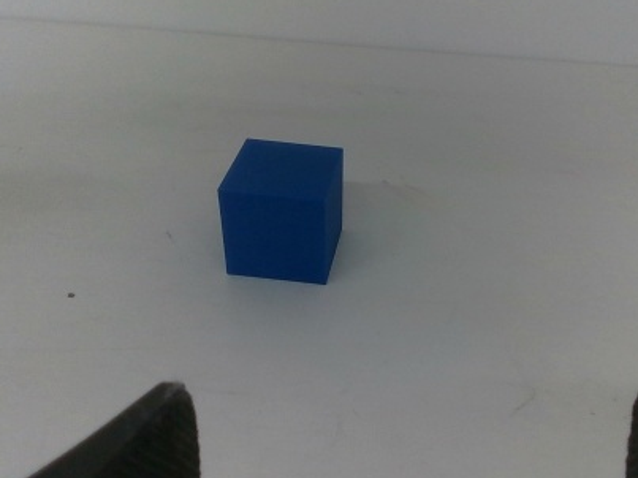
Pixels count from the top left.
Q: how far away is the blue cube from the camera in this shot
(in mm) Reply in plain English.
A: About 341 millimeters from the camera.
Q: Is the blue cube further left than the gripper is?
A: yes
